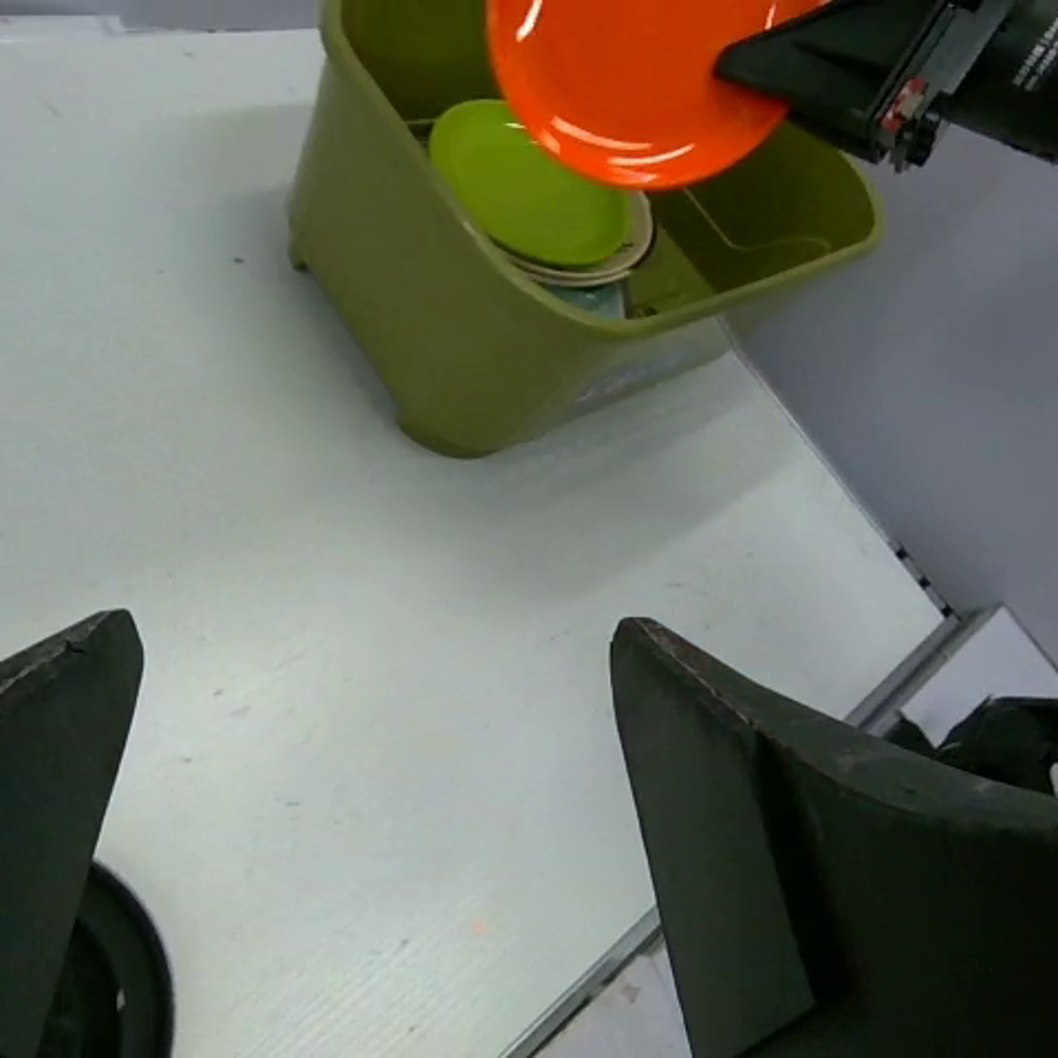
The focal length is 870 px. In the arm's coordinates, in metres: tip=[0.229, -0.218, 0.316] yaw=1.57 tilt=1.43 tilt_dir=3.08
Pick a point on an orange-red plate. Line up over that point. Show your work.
Orange-red plate: at (611, 87)
Where the gripper would land: (121, 881)
Error right in the image ≈ 0.129 m
Error up in the image ≈ 0.316 m
Image right, in the arm's axes = (cos(yaw), sin(yaw)) = (cos(1.57), sin(1.57)) = (0.001, 1.000)
Image up, in the arm's axes = (-sin(yaw), cos(yaw)) = (-1.000, 0.001)
Move = error right × image right + error up × image up = 0.129 × (0.001, 1.000) + 0.316 × (-1.000, 0.001) = (-0.316, 0.129) m
New position = tip + move = (0.229, -0.218) + (-0.316, 0.129) = (-0.087, -0.089) m
Distance to move = √((-0.316)² + 0.129²) = 0.341 m
Lined up already (within 0.02 m)? 0.341 ≥ 0.02, so no
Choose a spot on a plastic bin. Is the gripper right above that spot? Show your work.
Plastic bin: at (486, 358)
Where the gripper would land: (121, 881)
Error right in the image ≈ 0.135 m
Error up in the image ≈ 0.265 m
Image right, in the arm's axes = (cos(yaw), sin(yaw)) = (cos(1.57), sin(1.57)) = (0.001, 1.000)
Image up, in the arm's axes = (-sin(yaw), cos(yaw)) = (-1.000, 0.001)
Move = error right × image right + error up × image up = 0.135 × (0.001, 1.000) + 0.265 × (-1.000, 0.001) = (-0.265, 0.135) m
New position = tip + move = (0.229, -0.218) + (-0.265, 0.135) = (-0.036, -0.083) m
Distance to move = √((-0.265)² + 0.135²) = 0.297 m
Lined up (within 0.02 m)? 0.297 ≥ 0.02, so no
